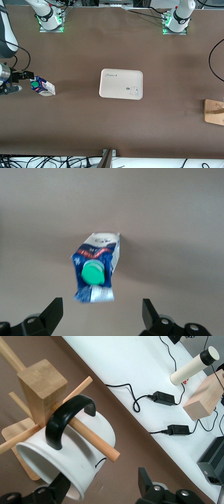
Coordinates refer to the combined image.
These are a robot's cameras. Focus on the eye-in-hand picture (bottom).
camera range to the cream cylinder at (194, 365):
61.0 cm
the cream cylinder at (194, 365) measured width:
6.3 cm
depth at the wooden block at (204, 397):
65.2 cm
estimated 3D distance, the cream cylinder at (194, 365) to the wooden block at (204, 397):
16.3 cm
